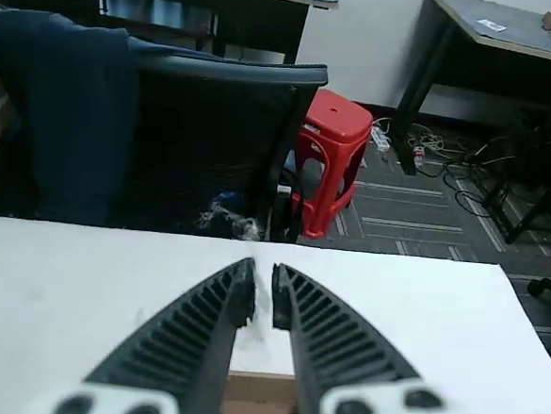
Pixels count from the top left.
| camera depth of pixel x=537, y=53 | 1693 mm |
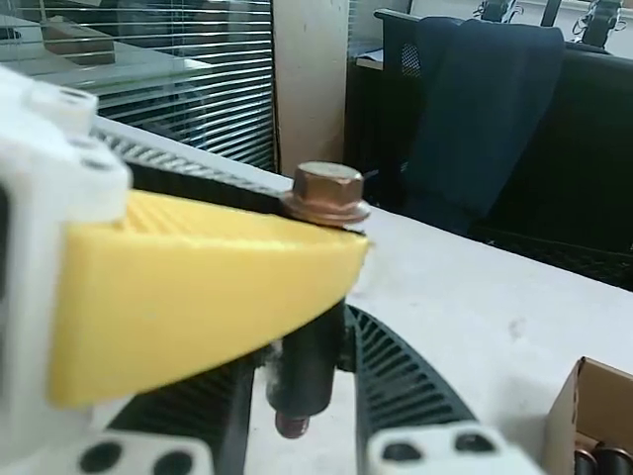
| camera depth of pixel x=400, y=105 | 609 mm |
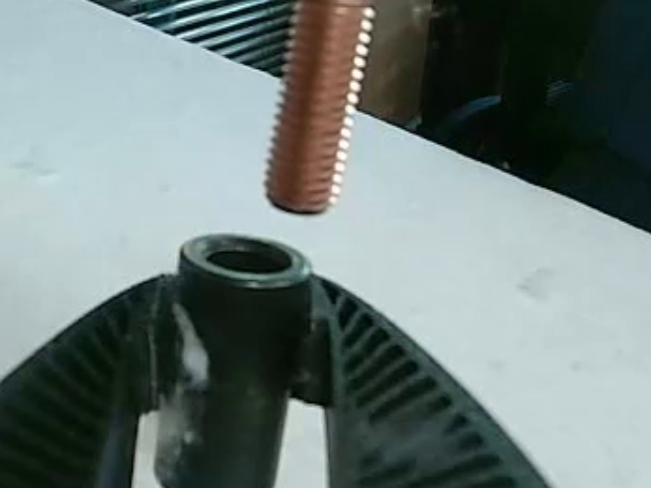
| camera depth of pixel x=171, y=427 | 132 mm |
